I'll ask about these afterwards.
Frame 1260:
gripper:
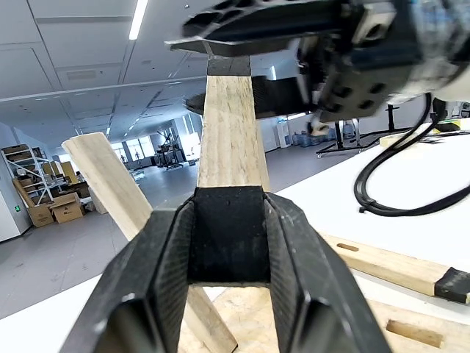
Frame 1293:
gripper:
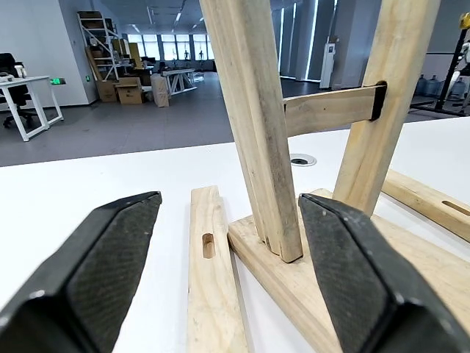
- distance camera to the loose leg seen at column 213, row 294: 6.2 inches.
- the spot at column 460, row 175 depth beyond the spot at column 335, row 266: 11.1 inches.
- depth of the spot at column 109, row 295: 2.4 inches.
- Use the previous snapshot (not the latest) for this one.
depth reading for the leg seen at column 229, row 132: 4.4 inches.
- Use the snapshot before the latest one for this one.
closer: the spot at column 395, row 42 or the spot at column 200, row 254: The spot at column 200, row 254.
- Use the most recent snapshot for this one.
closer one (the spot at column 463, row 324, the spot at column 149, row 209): The spot at column 149, row 209.
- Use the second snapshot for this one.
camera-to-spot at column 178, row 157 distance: 17.1 inches.
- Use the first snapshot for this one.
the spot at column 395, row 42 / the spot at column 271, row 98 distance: 3.0 inches.
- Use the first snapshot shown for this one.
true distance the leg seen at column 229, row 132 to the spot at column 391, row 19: 4.1 inches.
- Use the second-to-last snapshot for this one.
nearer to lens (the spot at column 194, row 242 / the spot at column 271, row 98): The spot at column 194, row 242.
